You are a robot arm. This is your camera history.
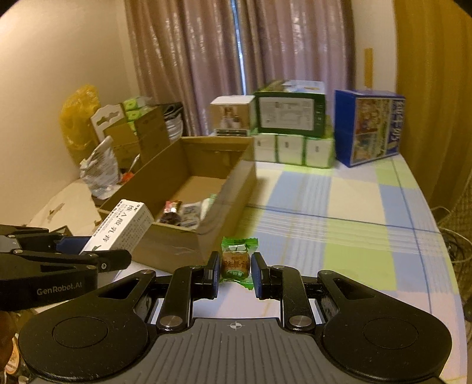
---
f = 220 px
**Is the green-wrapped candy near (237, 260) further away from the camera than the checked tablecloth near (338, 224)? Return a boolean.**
false

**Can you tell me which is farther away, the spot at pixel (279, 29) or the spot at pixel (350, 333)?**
The farther one is the spot at pixel (279, 29).

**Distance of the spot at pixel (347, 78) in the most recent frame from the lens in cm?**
It's 121.4 cm away.

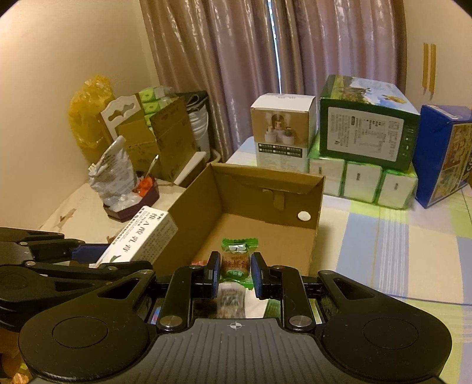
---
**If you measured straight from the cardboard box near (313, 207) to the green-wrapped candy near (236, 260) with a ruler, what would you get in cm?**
I get 27.8 cm.

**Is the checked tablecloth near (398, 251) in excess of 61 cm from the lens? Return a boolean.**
false

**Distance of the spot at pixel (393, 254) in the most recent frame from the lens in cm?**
About 33.6 cm.

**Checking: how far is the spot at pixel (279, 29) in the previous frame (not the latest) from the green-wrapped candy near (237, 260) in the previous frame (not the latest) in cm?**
I'd say 165.5 cm.

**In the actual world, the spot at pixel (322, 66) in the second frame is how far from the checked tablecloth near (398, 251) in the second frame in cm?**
They're about 122.8 cm apart.

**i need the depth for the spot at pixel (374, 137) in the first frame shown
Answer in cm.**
It's 57.8 cm away.

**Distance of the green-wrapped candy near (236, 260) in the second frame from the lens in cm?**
I'd estimate 14.1 cm.

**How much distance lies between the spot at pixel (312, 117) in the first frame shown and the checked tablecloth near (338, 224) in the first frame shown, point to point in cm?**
Straight line: 30.4 cm.

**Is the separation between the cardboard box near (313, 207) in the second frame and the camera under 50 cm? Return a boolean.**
true

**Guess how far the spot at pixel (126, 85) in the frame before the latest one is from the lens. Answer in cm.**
174.2 cm or so.

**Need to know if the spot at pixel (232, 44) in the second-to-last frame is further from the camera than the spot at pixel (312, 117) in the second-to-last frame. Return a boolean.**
true

